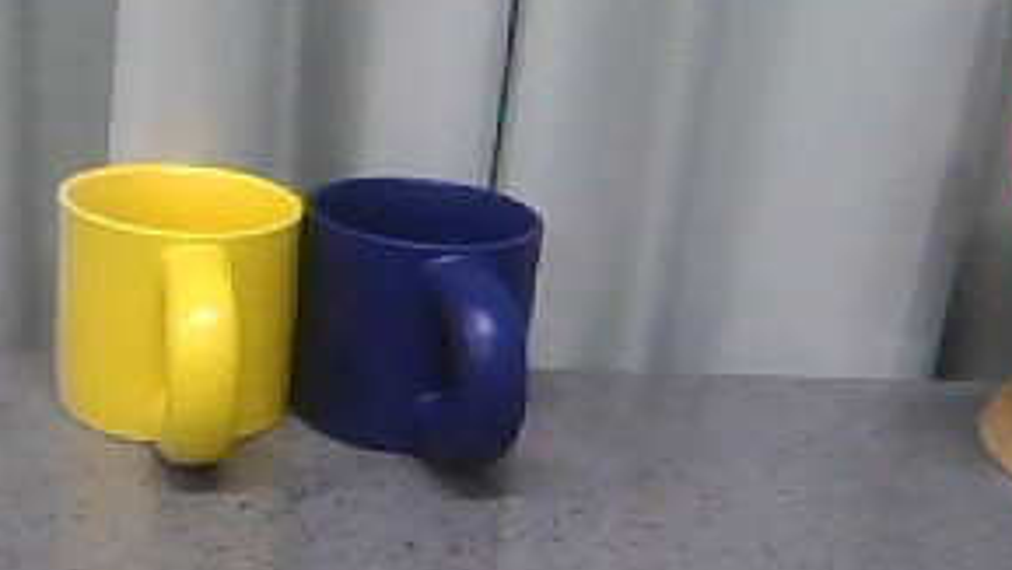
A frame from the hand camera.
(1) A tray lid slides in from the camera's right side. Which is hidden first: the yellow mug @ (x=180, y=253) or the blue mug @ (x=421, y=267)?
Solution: the blue mug
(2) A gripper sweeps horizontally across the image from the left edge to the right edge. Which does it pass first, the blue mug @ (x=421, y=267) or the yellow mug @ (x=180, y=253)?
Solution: the yellow mug
